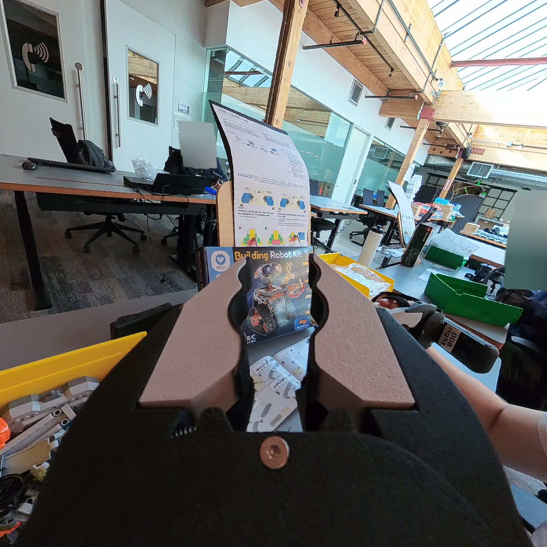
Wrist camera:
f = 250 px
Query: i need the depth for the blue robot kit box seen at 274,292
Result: around 60.1 cm
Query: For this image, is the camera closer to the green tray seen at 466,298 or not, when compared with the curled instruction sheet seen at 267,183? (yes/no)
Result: no
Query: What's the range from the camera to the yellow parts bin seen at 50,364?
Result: around 34.1 cm
